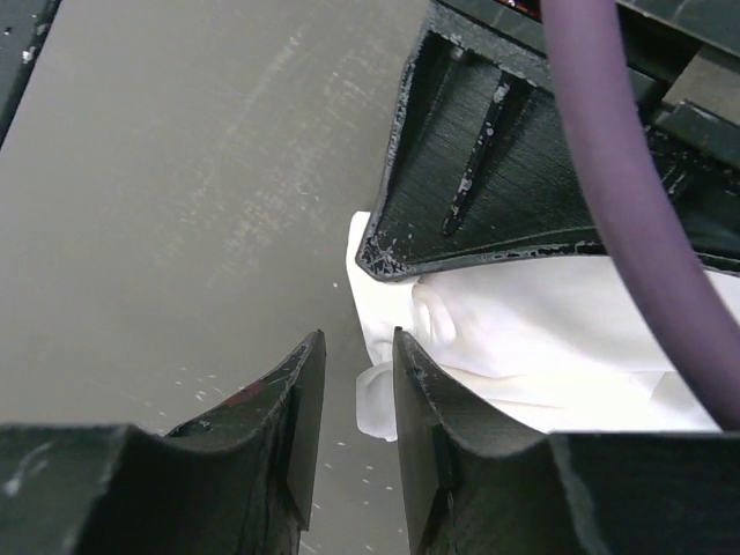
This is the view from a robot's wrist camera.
Query: From the wrist camera view, how far is the white cloth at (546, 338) from the fingertips in m? Just the number.
Result: 0.066
